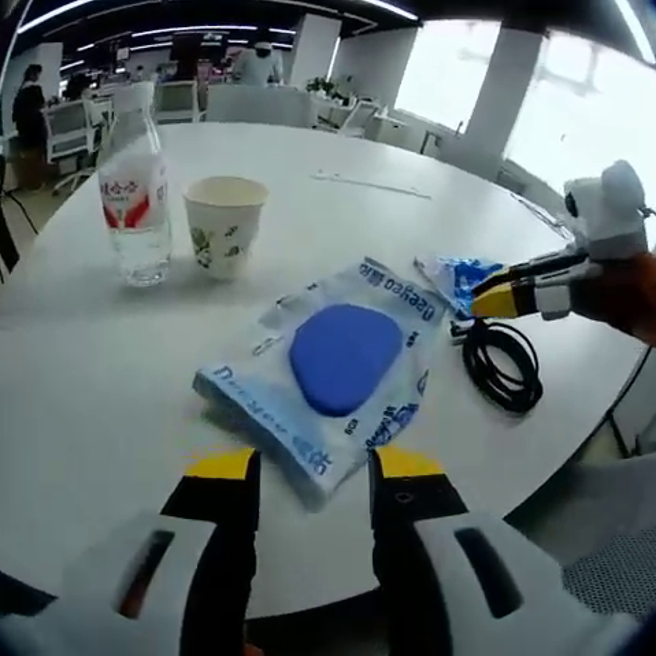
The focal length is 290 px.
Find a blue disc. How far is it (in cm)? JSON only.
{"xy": [348, 344], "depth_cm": 21.9}
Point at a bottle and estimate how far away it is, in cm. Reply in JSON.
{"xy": [132, 166], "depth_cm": 14.8}
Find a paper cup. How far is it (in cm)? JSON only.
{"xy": [229, 193], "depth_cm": 23.3}
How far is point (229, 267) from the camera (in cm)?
24.0
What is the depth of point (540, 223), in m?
0.928
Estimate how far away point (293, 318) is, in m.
0.223
